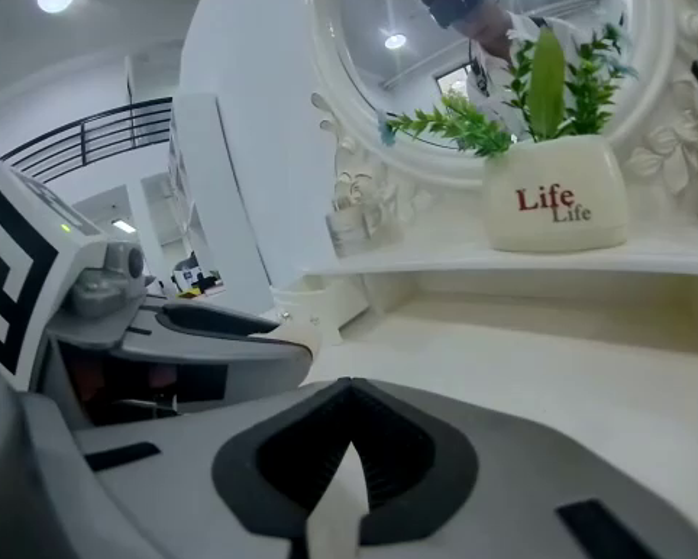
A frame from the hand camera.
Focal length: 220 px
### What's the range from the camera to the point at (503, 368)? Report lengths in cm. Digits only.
16.3

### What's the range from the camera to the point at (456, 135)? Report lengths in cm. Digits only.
14.3

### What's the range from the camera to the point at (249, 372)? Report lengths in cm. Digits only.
9.6

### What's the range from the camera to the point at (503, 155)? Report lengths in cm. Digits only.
13.1

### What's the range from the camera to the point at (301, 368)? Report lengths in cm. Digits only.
11.7

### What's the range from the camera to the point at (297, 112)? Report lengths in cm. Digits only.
46.5

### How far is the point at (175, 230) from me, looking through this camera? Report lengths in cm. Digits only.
288.9

